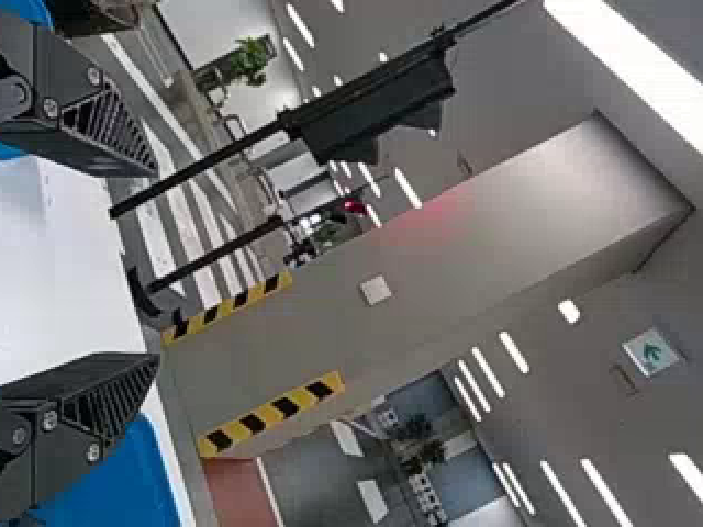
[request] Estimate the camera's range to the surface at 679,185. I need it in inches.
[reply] 95.1 in
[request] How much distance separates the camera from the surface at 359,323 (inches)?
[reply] 96.3 in
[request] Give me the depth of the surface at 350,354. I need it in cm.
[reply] 238.5 cm
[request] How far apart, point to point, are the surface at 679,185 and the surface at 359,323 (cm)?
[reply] 169.8 cm
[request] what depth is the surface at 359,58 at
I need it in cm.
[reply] 642.6 cm
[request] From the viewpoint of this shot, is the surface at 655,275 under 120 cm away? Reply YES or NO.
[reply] NO
